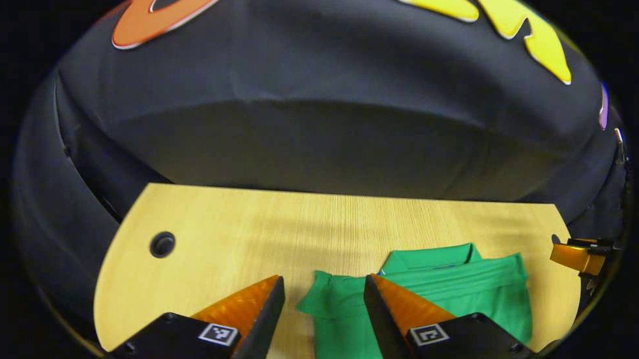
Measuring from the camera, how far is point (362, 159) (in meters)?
0.255

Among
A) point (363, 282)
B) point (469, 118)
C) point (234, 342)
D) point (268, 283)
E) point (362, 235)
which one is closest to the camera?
point (234, 342)

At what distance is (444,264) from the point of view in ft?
0.754

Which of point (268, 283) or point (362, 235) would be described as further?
point (362, 235)

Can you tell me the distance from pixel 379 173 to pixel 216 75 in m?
0.241

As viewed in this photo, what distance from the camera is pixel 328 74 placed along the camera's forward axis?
0.558ft

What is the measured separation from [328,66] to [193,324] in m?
0.227

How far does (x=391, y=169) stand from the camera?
0.262 metres

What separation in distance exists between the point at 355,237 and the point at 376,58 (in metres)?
0.246

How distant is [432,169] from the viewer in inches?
10.02

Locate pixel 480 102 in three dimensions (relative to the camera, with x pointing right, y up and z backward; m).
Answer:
(0.172, 0.102, -0.162)

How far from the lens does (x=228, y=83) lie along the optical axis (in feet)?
0.587

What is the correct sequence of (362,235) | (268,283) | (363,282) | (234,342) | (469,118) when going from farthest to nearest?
1. (362,235)
2. (363,282)
3. (469,118)
4. (268,283)
5. (234,342)

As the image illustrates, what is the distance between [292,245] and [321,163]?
130 mm

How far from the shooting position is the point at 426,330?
0.058 meters

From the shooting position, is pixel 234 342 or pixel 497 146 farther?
pixel 497 146

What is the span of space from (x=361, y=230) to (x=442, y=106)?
8.31 inches

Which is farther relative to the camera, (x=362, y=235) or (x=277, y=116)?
(x=362, y=235)

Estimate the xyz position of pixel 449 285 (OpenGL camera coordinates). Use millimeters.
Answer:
(174, -158, -204)

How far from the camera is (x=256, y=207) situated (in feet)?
1.030

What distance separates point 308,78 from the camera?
175 millimetres

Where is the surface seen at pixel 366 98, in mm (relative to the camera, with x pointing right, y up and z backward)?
(45, 91, -186)

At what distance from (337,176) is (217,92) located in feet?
0.643
